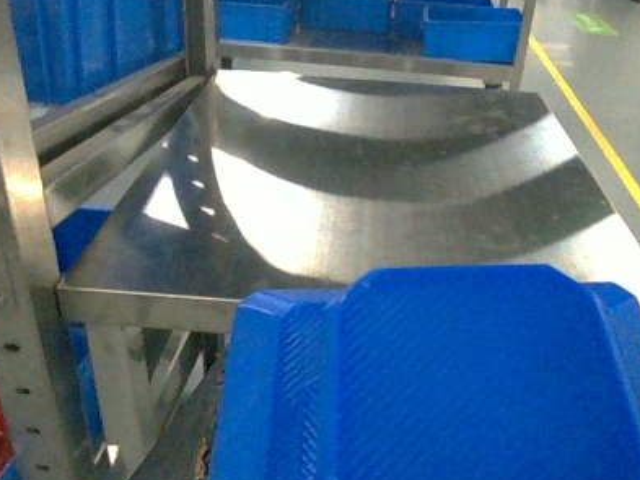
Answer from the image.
How much distance separates the camera from the table at (x=375, y=192)? Round it. 75 centimetres
